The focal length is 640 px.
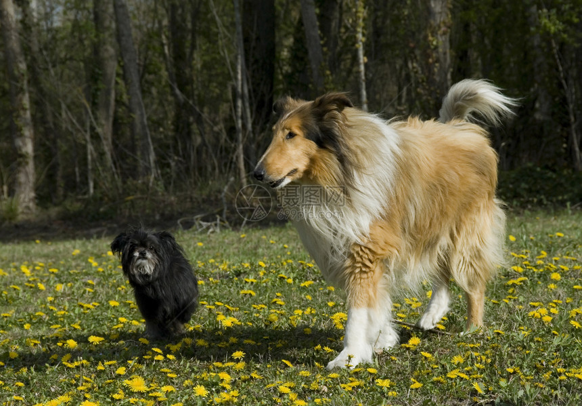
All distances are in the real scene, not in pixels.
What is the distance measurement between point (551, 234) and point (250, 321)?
492 cm

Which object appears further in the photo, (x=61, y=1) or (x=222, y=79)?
(x=61, y=1)

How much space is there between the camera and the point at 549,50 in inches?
560

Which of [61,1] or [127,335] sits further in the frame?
[61,1]

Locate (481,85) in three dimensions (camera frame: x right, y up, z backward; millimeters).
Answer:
(1704, 1047, -5688)

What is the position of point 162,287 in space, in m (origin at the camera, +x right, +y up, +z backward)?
(-1.11, -0.73, -5.51)

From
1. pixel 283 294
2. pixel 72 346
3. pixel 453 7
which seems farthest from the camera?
pixel 453 7

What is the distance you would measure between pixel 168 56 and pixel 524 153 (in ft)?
34.4

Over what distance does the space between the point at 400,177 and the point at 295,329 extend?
169cm

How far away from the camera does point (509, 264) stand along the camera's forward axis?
22.1 ft

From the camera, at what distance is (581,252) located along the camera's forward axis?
757cm

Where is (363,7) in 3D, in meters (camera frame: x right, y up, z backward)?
(1.46, 3.93, -12.77)

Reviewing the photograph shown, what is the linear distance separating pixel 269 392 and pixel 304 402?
0.37 metres

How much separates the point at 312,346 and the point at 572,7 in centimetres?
1200

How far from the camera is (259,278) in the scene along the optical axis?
7.20m

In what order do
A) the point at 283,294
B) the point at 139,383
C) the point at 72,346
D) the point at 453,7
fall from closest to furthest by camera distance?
the point at 139,383 → the point at 72,346 → the point at 283,294 → the point at 453,7

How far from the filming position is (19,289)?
738 cm

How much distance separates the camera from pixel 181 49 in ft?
61.6

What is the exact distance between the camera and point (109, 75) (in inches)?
792

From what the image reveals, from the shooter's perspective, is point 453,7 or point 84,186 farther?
point 84,186

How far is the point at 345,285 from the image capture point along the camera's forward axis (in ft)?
15.1

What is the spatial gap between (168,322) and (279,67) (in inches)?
484

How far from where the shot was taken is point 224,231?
38.4ft
